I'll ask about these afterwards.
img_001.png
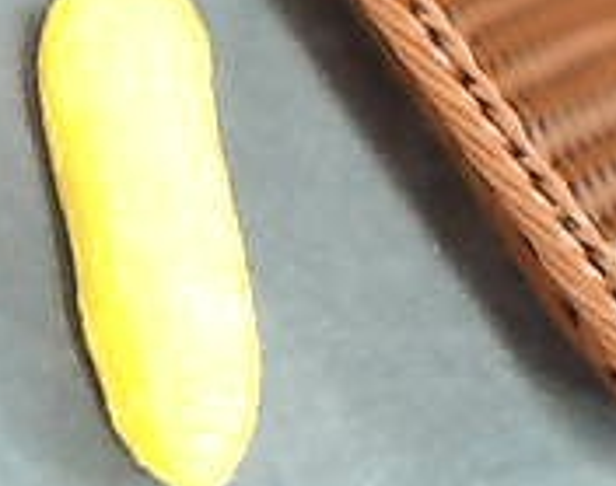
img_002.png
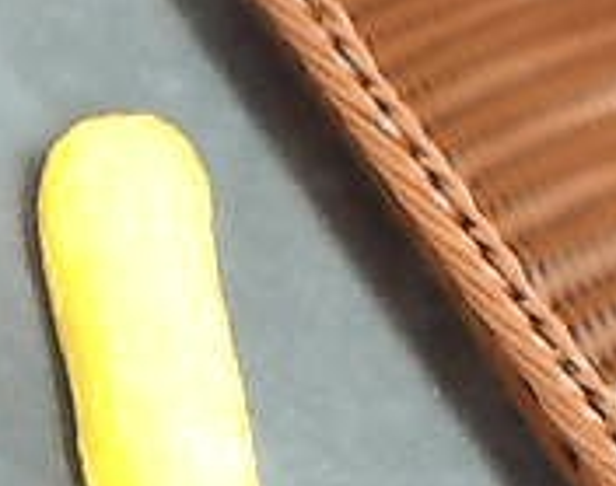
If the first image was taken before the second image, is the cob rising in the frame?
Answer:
no
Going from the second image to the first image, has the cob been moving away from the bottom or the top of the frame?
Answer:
the bottom
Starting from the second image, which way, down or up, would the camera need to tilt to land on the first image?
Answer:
down
